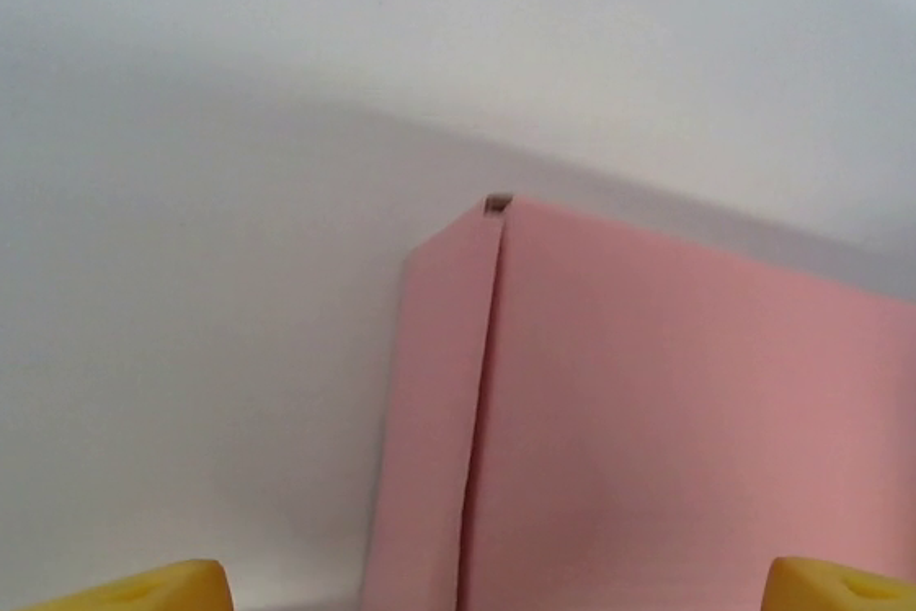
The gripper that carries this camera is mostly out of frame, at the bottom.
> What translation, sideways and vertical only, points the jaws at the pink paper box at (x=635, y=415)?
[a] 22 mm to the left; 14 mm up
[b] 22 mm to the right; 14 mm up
[b]
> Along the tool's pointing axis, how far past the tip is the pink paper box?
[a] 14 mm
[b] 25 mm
[b]
